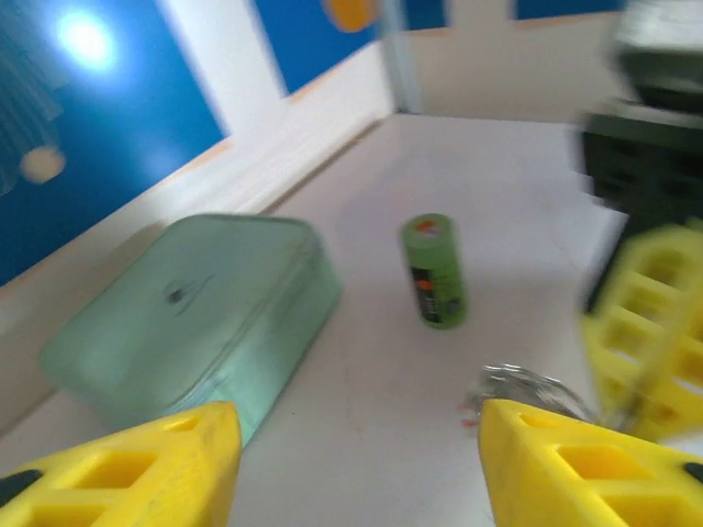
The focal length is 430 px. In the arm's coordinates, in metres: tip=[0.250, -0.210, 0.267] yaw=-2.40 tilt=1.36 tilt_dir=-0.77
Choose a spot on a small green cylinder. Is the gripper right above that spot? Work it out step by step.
Small green cylinder: pixel (434, 271)
Going straight down, the gripper lands: below the picture
Error right in the picture ≈ 0.022 m
Error up in the picture ≈ 0.240 m
Picture right, in the arm's axes = (cos(yaw), sin(yaw)) = (cos(-2.40), sin(-2.40)) = (-0.737, -0.675)
Picture up, in the arm's axes = (-sin(yaw), cos(yaw)) = (0.675, -0.737)
Move = error right × picture right + error up × picture up = 0.022 × (-0.737, -0.675) + 0.240 × (0.675, -0.737) = (0.146, -0.192) m
New position = tip + move = (0.250, -0.210) + (0.146, -0.192) = (0.396, -0.402) m
Length of the move = √(0.146² + (-0.192)²) = 0.241 m
Lined up (within 0.02 m)? 0.241 ≥ 0.02, so no
